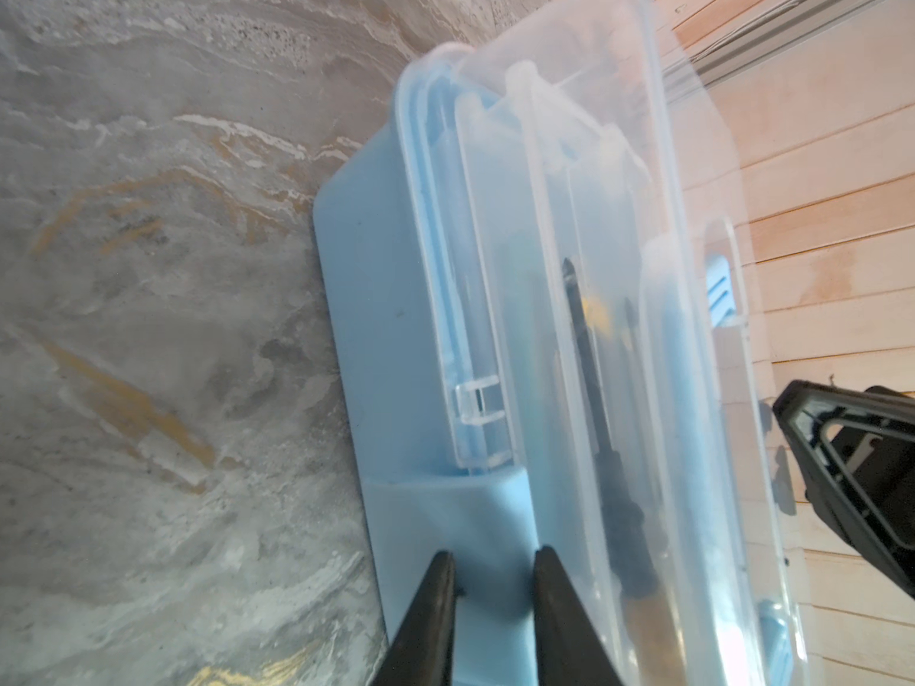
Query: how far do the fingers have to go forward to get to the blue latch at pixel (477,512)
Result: 0.8 cm
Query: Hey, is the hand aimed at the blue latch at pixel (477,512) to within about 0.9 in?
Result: Yes
